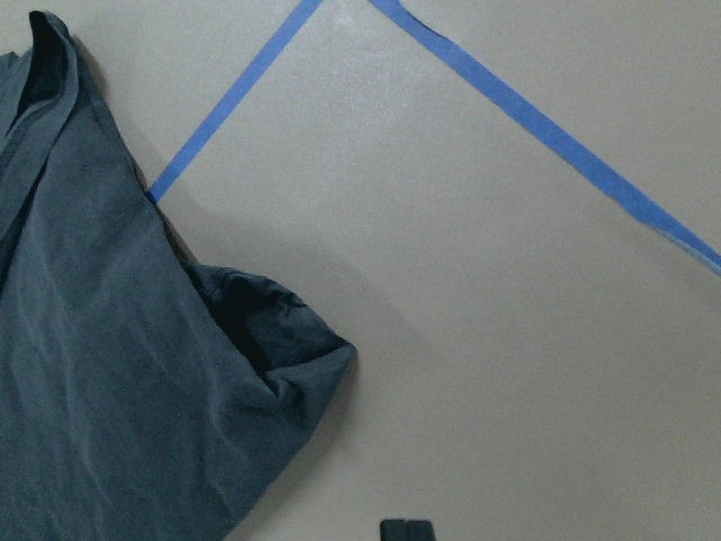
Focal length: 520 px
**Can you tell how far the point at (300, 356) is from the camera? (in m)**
About 0.250 metres

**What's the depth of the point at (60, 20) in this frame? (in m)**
About 0.312 metres

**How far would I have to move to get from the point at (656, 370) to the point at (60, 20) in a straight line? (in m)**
About 0.370 metres

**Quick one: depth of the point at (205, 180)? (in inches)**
About 11.2 inches

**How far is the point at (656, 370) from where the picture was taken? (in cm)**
About 20.9 centimetres

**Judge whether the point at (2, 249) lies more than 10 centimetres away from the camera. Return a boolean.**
True

